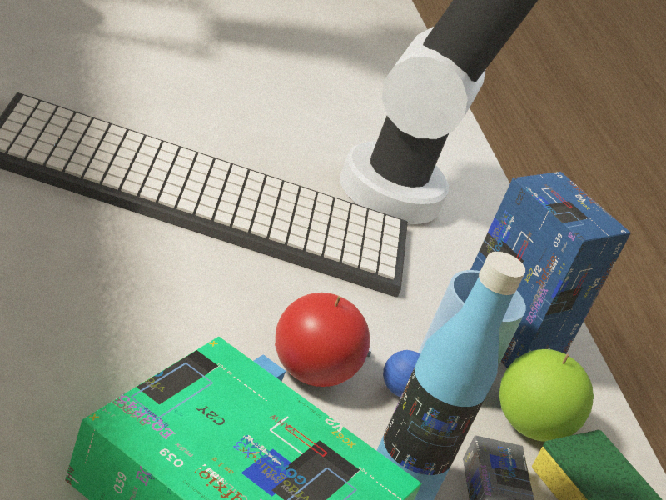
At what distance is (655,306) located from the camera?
2.94m

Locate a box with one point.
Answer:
(553, 257)

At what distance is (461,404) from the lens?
1.00 m

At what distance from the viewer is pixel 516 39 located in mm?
3977

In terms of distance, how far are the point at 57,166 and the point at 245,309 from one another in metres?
0.24

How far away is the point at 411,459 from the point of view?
3.389 ft

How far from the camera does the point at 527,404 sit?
1145mm

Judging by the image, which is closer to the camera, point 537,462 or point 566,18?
point 537,462

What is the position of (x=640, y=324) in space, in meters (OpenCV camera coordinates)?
(0.673, 0.163, 2.861)

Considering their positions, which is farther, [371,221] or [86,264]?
[371,221]

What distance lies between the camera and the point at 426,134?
1.36 meters

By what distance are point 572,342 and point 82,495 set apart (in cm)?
53.5

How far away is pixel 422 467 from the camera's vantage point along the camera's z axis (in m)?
1.03

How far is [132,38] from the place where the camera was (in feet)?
5.16

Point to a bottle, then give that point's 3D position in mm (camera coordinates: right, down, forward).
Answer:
(451,379), at (90, 98, 987)

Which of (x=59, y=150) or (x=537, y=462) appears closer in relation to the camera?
(x=537, y=462)

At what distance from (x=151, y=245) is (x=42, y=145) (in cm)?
15.9

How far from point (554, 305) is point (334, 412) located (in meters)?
0.24

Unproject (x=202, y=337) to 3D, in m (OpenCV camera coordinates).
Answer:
(-0.115, 0.078, 1.156)
